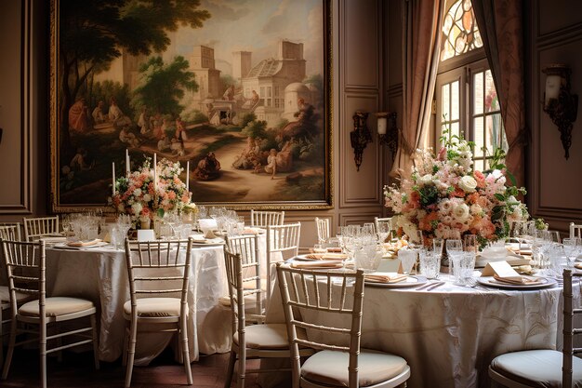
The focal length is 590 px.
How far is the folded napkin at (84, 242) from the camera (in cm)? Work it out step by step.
Edges: (66, 245), (101, 241)
Actual size ≈ 28.8 cm
Size in the image = √((101 - 66)² + (245 - 241)²) = 35 px
Distance from the camera = focal length × actual size / size in the image = 590 × 28.8 / 35 = 485.5 cm
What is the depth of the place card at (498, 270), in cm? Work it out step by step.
Edges: (481, 274), (519, 274)
Actual size ≈ 20.9 cm
Size in the image = 519 - 481 = 38 px
Distance from the camera = focal length × actual size / size in the image = 590 × 20.9 / 38 = 324.5 cm
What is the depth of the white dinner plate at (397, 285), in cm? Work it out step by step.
Edges: (365, 285), (428, 280)
Actual size ≈ 33.2 cm
Size in the image = √((428 - 365)² + (285 - 280)²) = 63 px
Distance from the camera = focal length × actual size / size in the image = 590 × 33.2 / 63 = 310.9 cm
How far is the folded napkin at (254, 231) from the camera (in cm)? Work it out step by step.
Edges: (243, 230), (265, 231)
Actual size ≈ 21.3 cm
Size in the image = √((265 - 243)² + (231 - 230)²) = 22 px
Distance from the camera = focal length × actual size / size in the image = 590 × 21.3 / 22 = 571.2 cm
